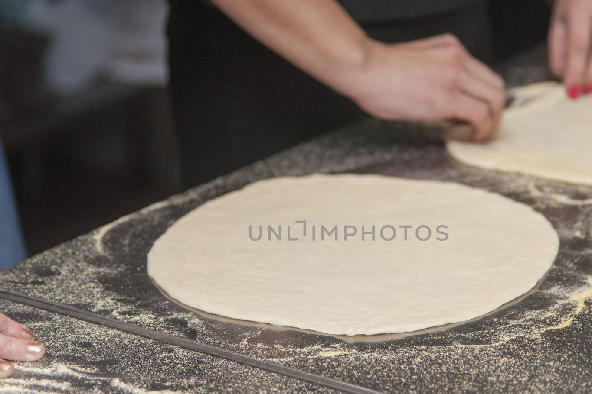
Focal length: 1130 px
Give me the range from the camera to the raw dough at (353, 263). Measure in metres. About 0.895 metres.
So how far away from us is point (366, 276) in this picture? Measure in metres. About 0.877 metres.
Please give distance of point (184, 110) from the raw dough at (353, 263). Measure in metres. About 0.417 metres.
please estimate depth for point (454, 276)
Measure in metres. About 0.871 metres.
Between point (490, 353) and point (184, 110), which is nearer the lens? Point (490, 353).
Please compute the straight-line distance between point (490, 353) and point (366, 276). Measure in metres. About 0.138 metres.
